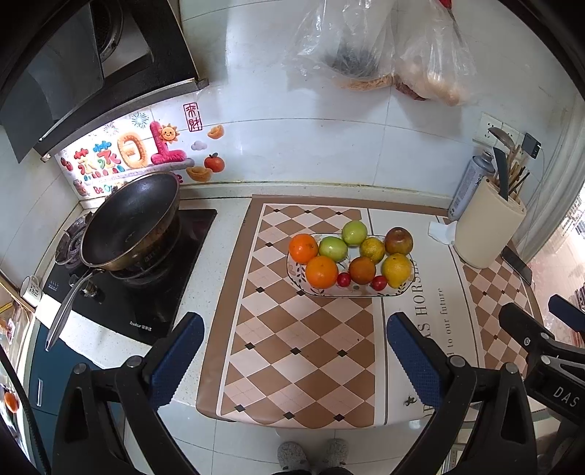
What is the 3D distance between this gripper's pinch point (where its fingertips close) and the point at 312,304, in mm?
305

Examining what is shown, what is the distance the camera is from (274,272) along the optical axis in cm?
47.5

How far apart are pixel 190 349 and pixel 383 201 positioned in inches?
24.94

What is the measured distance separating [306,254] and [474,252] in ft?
1.41

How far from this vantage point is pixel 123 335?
370mm

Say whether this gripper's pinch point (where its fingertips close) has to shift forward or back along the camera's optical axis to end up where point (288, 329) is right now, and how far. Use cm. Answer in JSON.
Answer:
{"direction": "forward", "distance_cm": 26.4}

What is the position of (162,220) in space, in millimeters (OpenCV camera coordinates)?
(-254, -53, 379)

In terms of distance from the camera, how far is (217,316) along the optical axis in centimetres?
40.9

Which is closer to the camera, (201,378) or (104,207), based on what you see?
(201,378)

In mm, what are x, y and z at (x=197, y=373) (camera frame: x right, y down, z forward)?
(-178, 230, 337)

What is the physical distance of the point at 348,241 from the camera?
0.45 m

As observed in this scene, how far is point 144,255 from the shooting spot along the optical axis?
0.39 m

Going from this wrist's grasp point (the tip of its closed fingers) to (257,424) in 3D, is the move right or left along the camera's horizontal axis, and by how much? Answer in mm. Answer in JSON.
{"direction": "left", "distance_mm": 63}

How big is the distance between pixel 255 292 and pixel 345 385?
251 mm

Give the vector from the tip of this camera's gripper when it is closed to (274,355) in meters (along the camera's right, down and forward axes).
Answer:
(-0.035, 0.156, 0.232)

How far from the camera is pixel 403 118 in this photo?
0.42m

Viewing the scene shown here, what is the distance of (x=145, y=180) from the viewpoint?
50.4 centimetres

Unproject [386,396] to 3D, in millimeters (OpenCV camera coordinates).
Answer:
(160, 257, 301)

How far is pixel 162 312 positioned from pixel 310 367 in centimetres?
32.5

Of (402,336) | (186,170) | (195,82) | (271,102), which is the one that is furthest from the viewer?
(186,170)

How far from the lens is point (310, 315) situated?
0.41 metres

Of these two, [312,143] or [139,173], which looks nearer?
[312,143]

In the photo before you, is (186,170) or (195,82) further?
(186,170)

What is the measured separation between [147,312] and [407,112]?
0.75 m

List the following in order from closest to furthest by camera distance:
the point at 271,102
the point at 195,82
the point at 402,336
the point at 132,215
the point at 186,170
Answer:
the point at 402,336, the point at 195,82, the point at 271,102, the point at 132,215, the point at 186,170

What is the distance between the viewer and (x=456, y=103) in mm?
275

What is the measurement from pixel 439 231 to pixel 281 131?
1.604 feet
